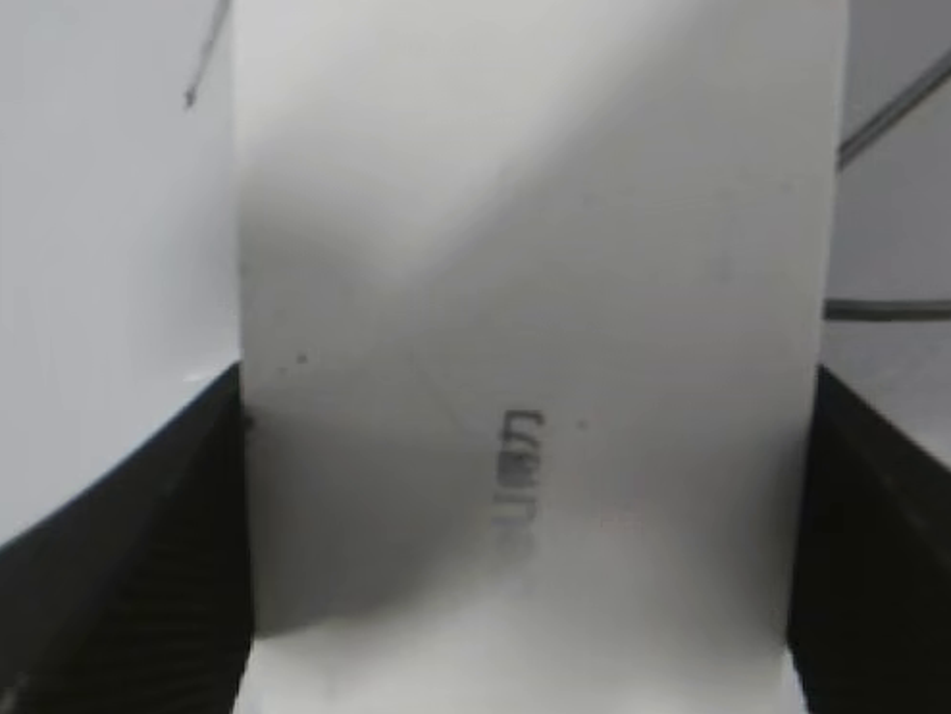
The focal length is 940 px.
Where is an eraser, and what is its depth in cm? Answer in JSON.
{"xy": [541, 179], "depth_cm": 9.3}
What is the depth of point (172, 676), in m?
0.082
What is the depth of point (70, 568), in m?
0.074
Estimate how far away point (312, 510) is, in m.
0.100
